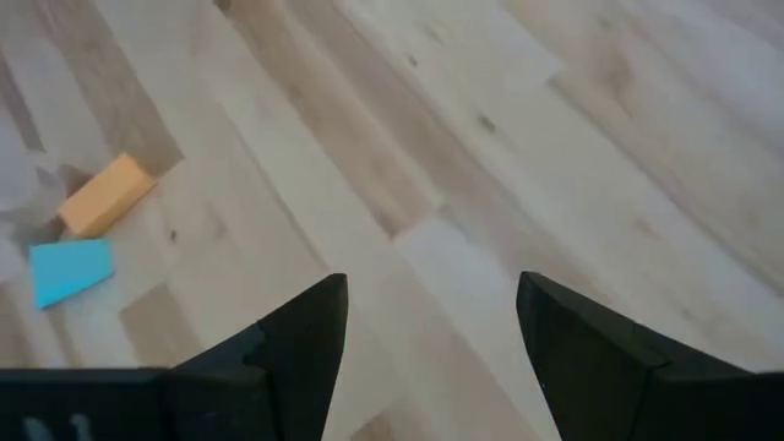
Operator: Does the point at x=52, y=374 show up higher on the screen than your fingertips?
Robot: no
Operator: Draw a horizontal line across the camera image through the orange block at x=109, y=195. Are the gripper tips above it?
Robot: no
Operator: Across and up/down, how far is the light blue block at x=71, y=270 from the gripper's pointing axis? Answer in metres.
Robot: left by 0.227, then down by 0.065
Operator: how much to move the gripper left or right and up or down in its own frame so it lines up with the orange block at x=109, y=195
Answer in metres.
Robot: left by 0.213, then down by 0.023
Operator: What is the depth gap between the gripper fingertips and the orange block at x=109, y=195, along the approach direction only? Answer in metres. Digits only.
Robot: 0.170
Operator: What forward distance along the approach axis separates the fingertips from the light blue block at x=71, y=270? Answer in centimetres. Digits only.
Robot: 13.7
